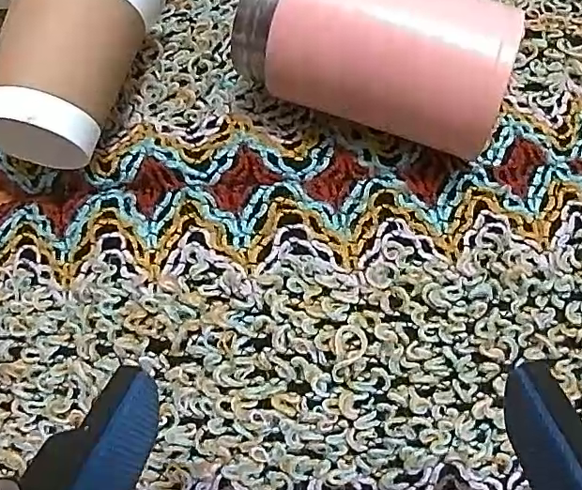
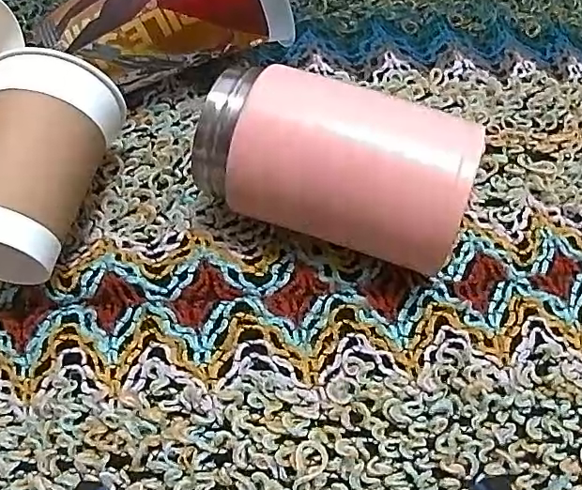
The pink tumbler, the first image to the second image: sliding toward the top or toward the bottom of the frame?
Toward the bottom

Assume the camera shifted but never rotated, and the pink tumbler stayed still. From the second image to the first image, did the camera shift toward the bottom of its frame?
Yes

